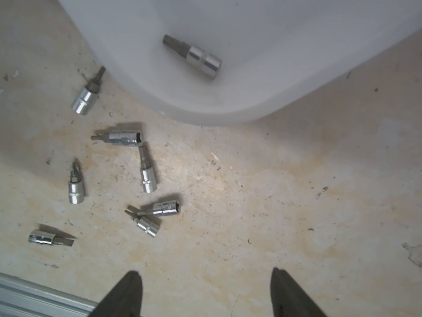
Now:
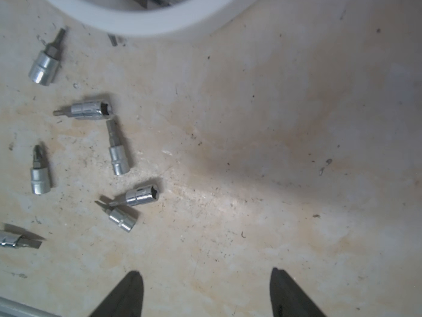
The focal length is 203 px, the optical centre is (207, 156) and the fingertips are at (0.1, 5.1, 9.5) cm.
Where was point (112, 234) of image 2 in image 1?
[136, 236]
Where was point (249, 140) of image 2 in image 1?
[261, 168]
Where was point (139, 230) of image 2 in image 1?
[160, 234]
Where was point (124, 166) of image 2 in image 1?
[153, 185]
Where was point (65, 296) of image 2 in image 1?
[92, 283]
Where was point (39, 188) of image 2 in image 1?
[75, 199]
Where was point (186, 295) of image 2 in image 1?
[197, 285]
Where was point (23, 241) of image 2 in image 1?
[58, 240]
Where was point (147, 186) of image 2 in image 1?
[172, 201]
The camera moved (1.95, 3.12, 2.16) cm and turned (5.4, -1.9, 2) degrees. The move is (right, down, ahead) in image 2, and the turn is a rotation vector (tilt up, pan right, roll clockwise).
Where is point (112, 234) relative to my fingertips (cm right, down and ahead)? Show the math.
Same point in image 1: (136, 236)
Lens distortion: small
Without the rotation = (136, 236) rotated by (-5.4, 1.9, -2) degrees = (144, 260)
Parallax in x = 144 - 112 = 32 px
Pixels from centre = 144 - 207 = -63 px
Depth = (focal length * move right - pixels from centre * move ahead) / parallax = (203 * 1.95 - (-63) * 2.16) / 32 = (395.85 - (-136.08)) / 32 = 531.93 / 32 = 16.6 cm
Right of the camera ~ -7.8 cm
Down from the camera ~ 5.9 cm
Offset = (right, down, depth) - fingertips = (-7.8, 5.9, 16.6) - (0.1, 5.1, 9.5) = (-7.9, 0.8, 7.1) cm
Between the fingers? no
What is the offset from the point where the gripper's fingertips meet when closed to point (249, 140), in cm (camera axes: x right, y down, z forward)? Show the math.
Same point in image 1: (261, 168)
Lens distortion: small
Without the rotation = (261, 168) rotated by (-5.4, 1.9, -2) degrees = (270, 186)
Parallax in y = 186 - 140 = 46 px
Pixels from centre = 186 - 156 = 30 px
Depth = (focal length * move down - pixels from centre * move ahead) / parallax = (203 * 3.12 - 30 * 2.16) / 46 = (633.36 - 64.8) / 46 = 568.56 / 46 = 12.4 cm
Right of the camera = (x - centre x) * depth / focal length = (249 - 207) * 12.4 / 203 = 2.6 cm
Down from the camera = (y - centre y) * depth / focal length = (140 - 156) * 12.4 / 203 = -1.0 cm
Offset = (right, down, depth) - fingertips = (2.6, -1.0, 12.4) - (0.1, 5.1, 9.5) = (2.5, -6.1, 2.9) cm
Between the fingers? no
